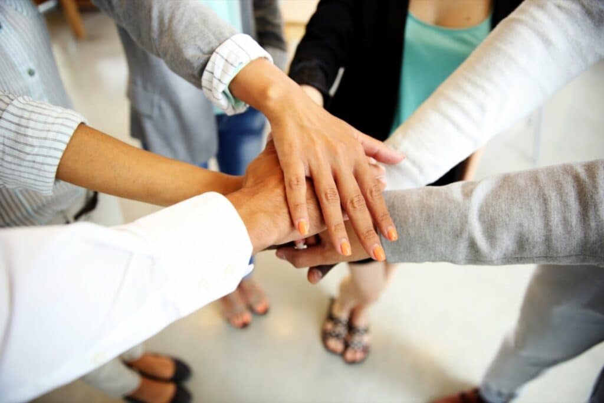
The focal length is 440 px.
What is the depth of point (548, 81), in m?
0.859
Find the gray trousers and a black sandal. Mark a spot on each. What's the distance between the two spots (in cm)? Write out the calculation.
Gray trousers: pixel (117, 374), depth: about 111.7 cm
Black sandal: pixel (334, 330), depth: about 141.2 cm
Gap in the image plane: about 58.0 cm
Depth gap = 141.2 - 111.7 = 29.5 cm
Distance = sqrt(gap in the image plane^2 + depth gap^2) = sqrt(58.0^2 + 29.5^2) = 65.1 cm
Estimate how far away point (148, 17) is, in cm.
83.1
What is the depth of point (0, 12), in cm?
77.1
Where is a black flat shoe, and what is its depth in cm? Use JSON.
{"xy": [177, 372], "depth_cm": 132.1}
